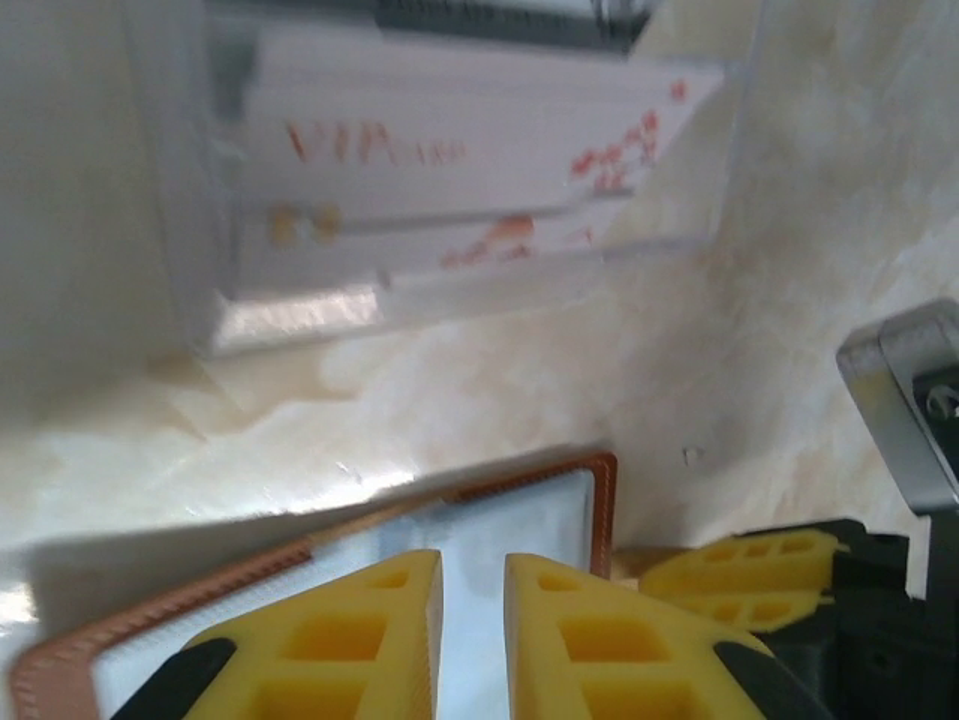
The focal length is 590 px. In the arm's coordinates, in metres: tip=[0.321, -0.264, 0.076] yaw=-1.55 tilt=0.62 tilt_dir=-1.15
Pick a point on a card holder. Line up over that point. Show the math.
Card holder: at (508, 501)
Spot straight below the gripper: (336, 458)
Error right in the picture ≈ 0.045 m
Error up in the picture ≈ -0.019 m
Picture right, in the arm's axes = (cos(yaw), sin(yaw)) = (cos(-1.55), sin(-1.55)) = (0.021, -1.000)
Picture up, in the arm's axes = (-sin(yaw), cos(yaw)) = (1.000, 0.021)
Move = error right * picture right + error up * picture up = 0.045 * (0.021, -1.000) + (-0.019) * (1.000, 0.021) = (-0.018, -0.045) m
Goal = tip + move = (0.321, -0.264) + (-0.018, -0.045) = (0.303, -0.309) m
Distance to move = sqrt((-0.018)^2 + (-0.045)^2) = 0.048 m
Already lined up (within 0.02 m)? 0.048 >= 0.02, so no
